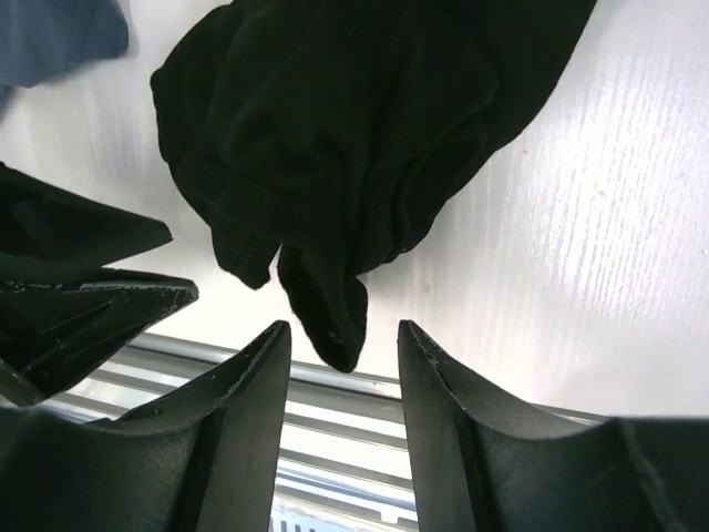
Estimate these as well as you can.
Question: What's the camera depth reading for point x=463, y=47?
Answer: 0.136 m

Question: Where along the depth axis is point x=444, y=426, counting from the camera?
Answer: 0.079 m

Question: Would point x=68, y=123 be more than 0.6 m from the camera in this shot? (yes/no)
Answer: no

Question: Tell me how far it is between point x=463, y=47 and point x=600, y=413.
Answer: 0.194 m

